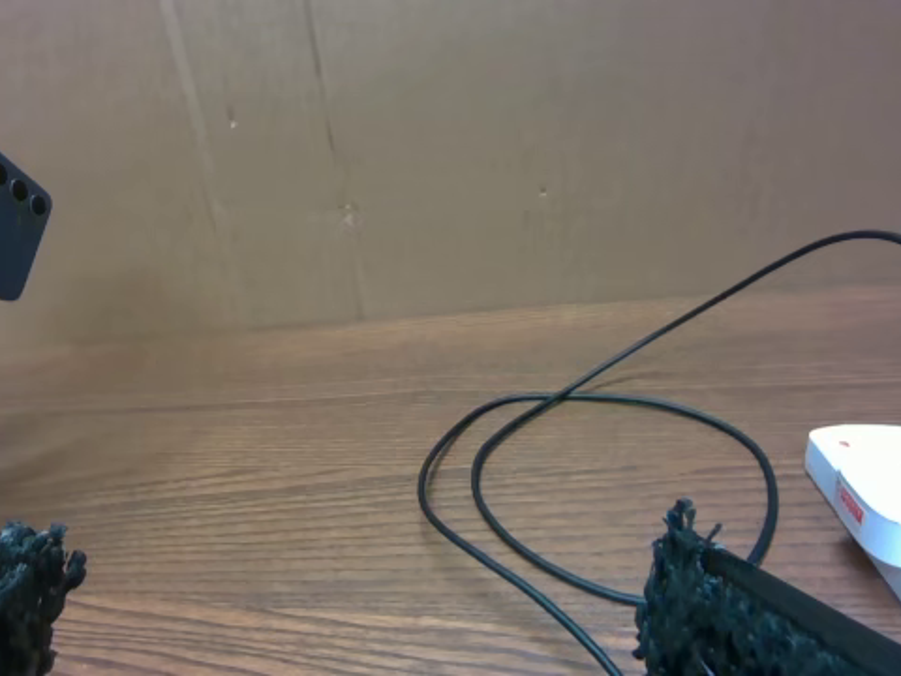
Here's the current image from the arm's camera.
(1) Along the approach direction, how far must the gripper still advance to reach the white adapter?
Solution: approx. 15.6 centimeters
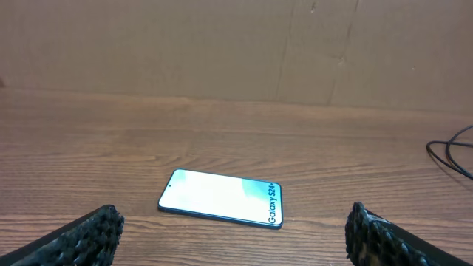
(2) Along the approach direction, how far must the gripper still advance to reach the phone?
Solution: approx. 17.9 centimeters
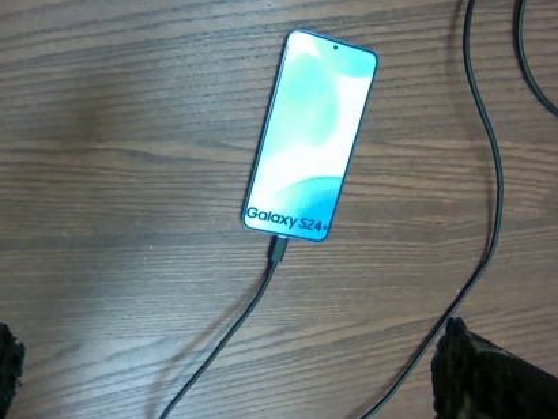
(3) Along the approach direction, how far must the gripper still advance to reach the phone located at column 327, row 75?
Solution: approx. 27.5 centimeters
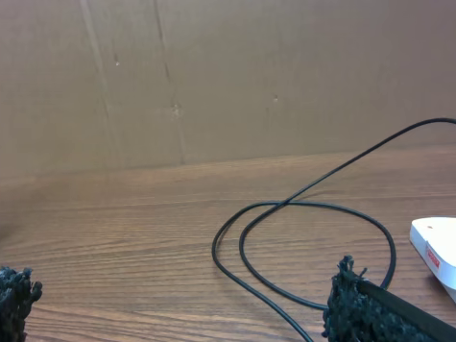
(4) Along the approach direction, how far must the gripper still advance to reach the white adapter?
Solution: approx. 15.6 centimeters
